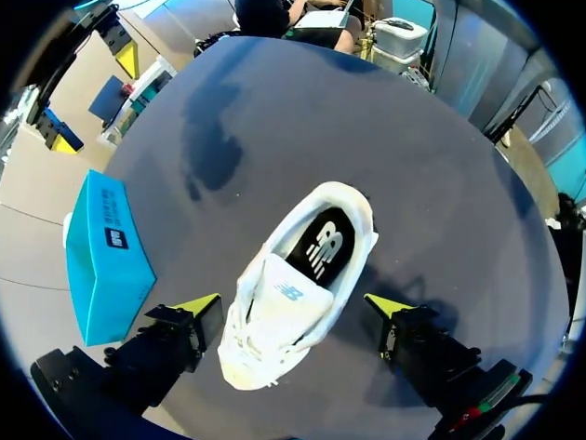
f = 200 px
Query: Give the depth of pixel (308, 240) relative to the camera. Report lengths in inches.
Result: 8.4 in.
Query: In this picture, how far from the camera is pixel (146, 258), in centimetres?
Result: 33.2 cm.
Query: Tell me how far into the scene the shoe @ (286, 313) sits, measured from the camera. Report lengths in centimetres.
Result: 15.2 cm.
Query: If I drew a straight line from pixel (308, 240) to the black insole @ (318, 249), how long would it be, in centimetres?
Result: 1.5 cm.
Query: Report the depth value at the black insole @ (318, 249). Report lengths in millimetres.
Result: 211 mm.
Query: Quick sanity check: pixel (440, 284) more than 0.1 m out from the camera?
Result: Yes.
